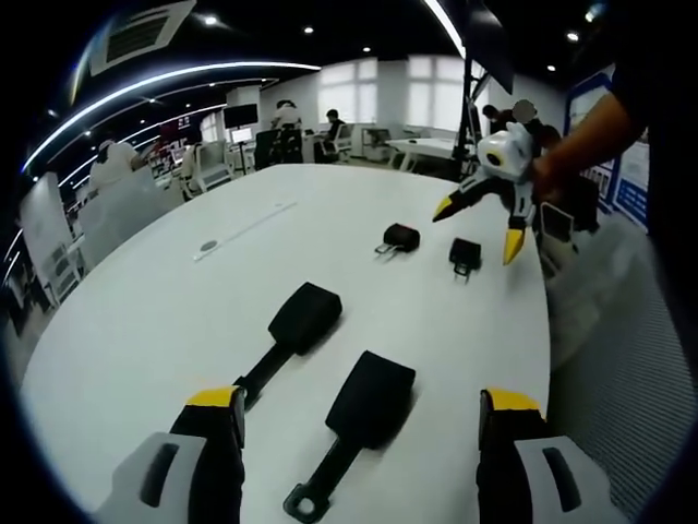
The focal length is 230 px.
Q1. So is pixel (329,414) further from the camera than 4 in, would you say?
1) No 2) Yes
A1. 2

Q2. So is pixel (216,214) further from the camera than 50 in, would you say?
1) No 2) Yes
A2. 1

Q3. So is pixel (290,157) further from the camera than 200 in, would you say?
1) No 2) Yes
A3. 1

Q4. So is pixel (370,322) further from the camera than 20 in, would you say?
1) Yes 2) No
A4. 2

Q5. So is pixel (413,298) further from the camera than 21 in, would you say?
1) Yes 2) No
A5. 2

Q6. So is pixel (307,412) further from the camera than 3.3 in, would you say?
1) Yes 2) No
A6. 1

